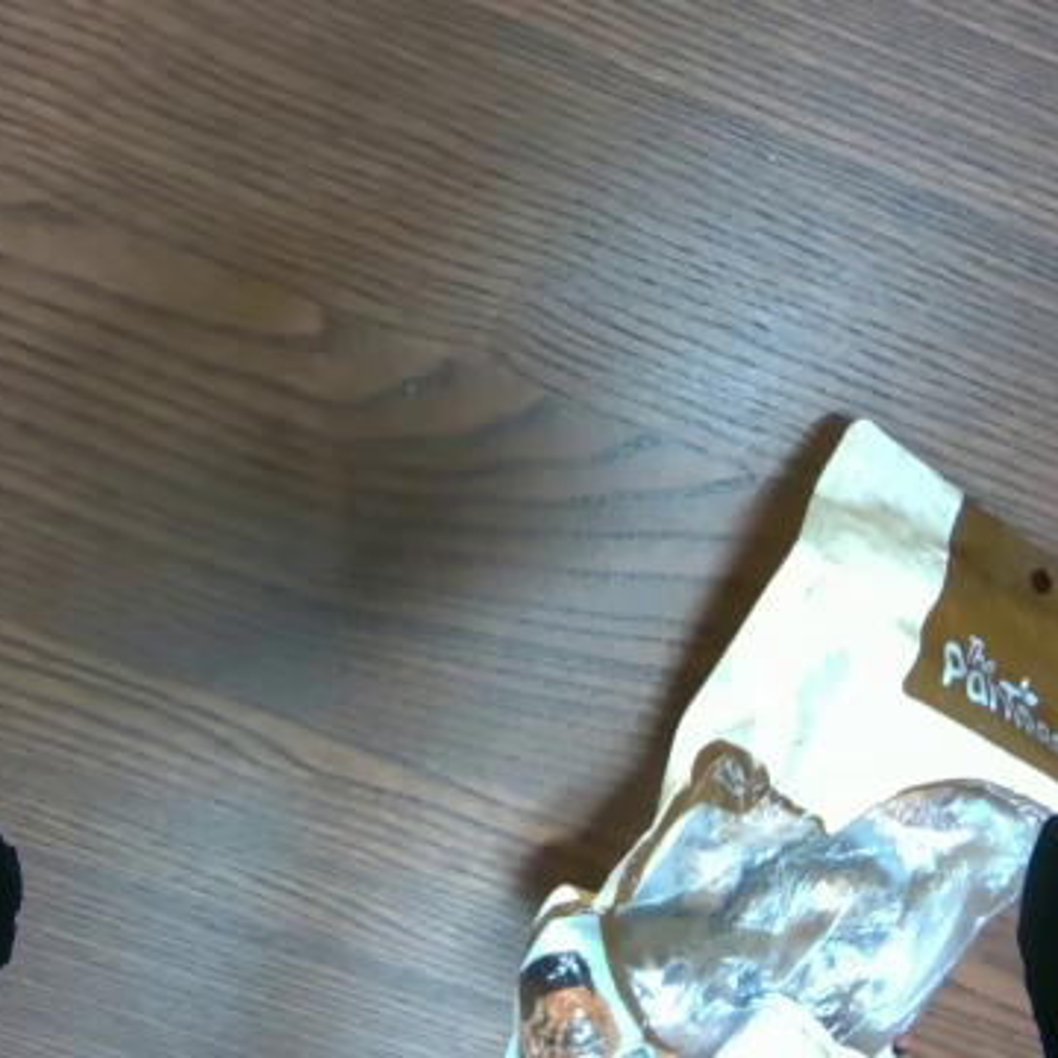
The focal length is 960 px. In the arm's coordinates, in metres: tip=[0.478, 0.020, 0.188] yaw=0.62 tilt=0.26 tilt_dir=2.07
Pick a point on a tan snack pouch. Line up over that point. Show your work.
Tan snack pouch: pixel (968, 706)
Spot straight below the gripper: (478, 517)
Offset right in the image: about 0.137 m
Offset up in the image: about -0.047 m
Image right, in the arm's axes = (cos(yaw), sin(yaw)) = (cos(0.62), sin(0.62)) = (0.814, 0.581)
Image up, in the arm's axes = (-sin(yaw), cos(yaw)) = (-0.581, 0.814)
Move = offset right * image right + offset up * image up = 0.137 * (0.814, 0.581) + (-0.047) * (-0.581, 0.814) = (0.139, 0.041) m
New position = tip + move = (0.478, 0.020) + (0.139, 0.041) = (0.617, 0.061) m
Distance to move = sqrt(0.139^2 + 0.041^2) = 0.145 m
Lined up before the move (within 0.02 m)? 0.145 >= 0.02, so no
